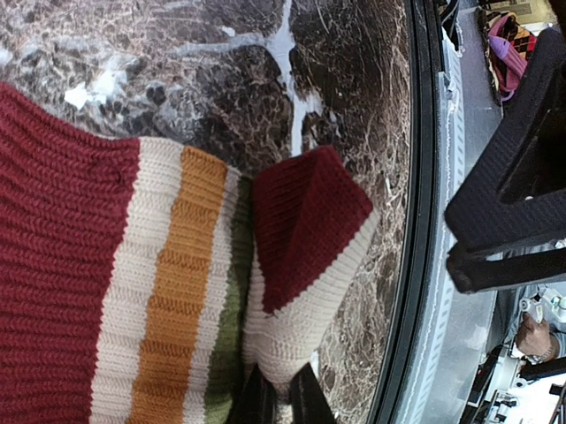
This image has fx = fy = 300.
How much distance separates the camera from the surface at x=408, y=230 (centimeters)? approx. 17.8 centimeters
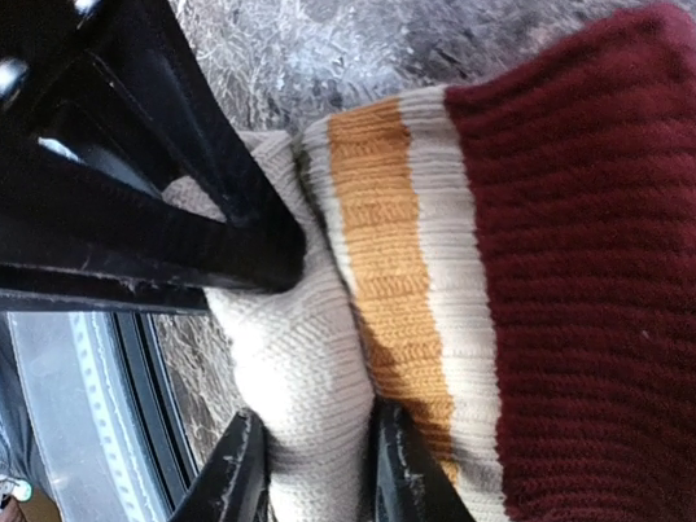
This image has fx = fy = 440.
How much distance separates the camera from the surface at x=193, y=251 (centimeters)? approx. 6.4 centimeters
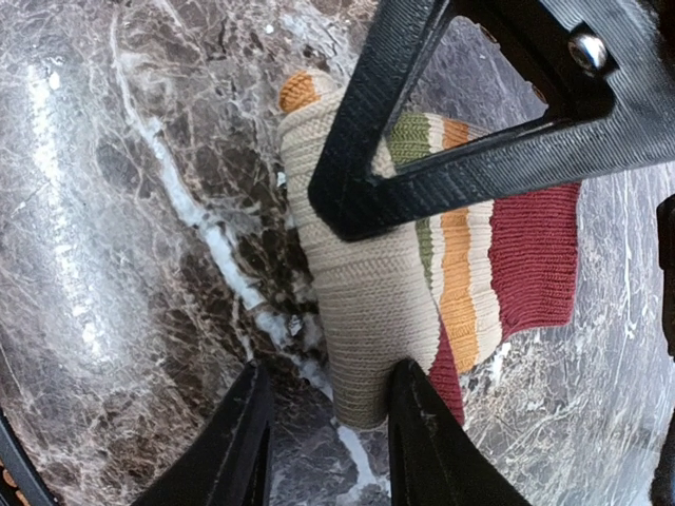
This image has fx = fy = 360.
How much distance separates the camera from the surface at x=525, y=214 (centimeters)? approx. 11.8 centimeters
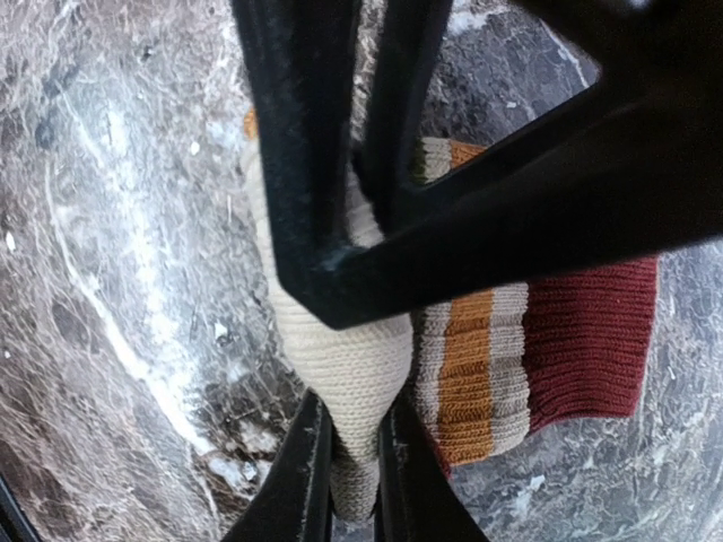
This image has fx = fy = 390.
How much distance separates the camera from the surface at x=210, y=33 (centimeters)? approx. 9.1 centimeters
